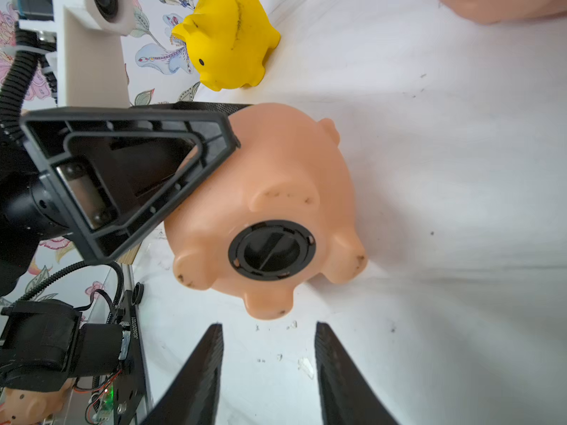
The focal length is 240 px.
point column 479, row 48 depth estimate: 136 millimeters.
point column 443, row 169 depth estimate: 131 millimeters.
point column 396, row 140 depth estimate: 154 millimeters.
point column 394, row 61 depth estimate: 172 millimeters.
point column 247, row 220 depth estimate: 100 millimeters.
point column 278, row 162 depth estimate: 97 millimeters.
